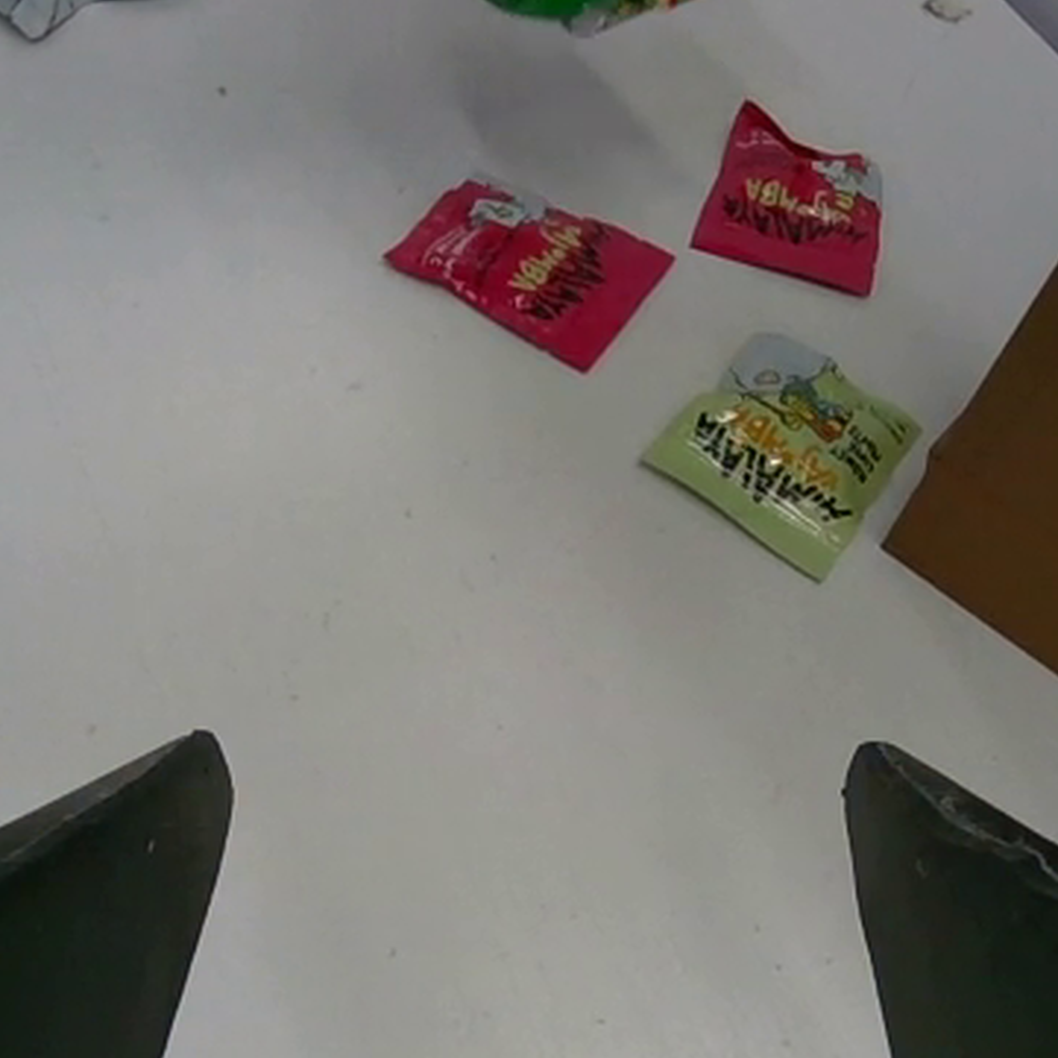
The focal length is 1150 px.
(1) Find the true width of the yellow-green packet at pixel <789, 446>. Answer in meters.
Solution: around 0.082 m
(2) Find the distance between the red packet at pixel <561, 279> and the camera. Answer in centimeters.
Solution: around 51.3 cm
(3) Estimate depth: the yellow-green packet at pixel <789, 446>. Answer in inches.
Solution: around 18.9 in
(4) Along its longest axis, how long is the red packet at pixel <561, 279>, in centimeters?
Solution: around 10.6 cm
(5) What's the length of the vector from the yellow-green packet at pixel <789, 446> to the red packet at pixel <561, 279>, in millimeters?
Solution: around 129 mm
